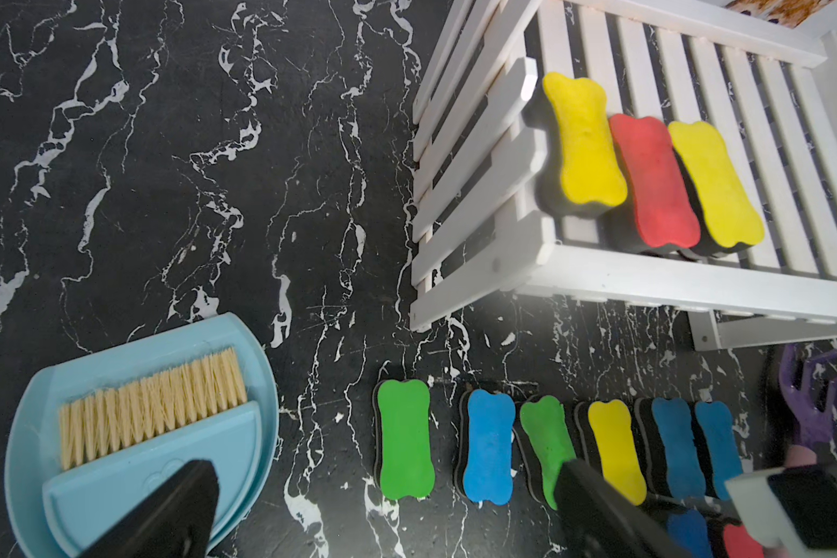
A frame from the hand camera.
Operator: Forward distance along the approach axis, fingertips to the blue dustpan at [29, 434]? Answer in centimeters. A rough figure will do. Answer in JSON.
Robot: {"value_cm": 9}
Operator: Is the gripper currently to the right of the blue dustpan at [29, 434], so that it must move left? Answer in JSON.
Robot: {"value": true}
